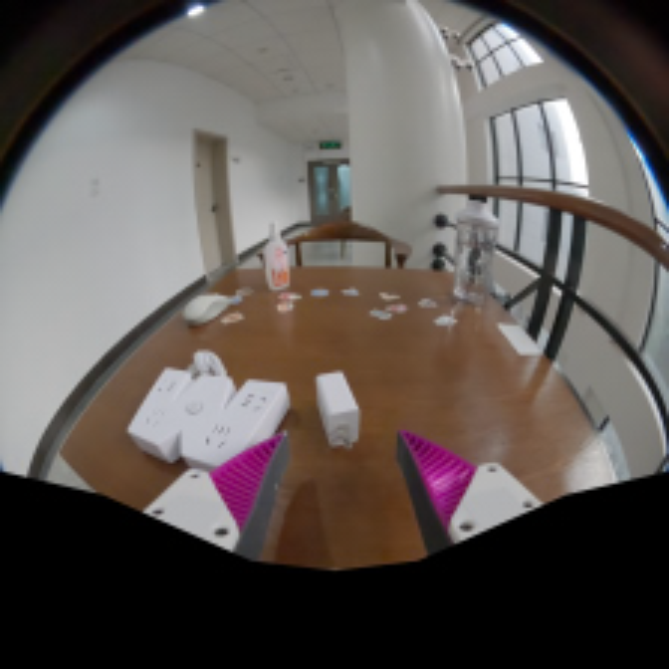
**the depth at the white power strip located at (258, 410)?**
Approx. 21.6 cm.

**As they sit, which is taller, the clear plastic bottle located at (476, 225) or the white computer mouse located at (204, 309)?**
The clear plastic bottle.

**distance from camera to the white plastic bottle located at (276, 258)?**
Approx. 52.1 cm.

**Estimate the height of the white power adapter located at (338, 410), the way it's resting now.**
Approx. 4.8 cm.

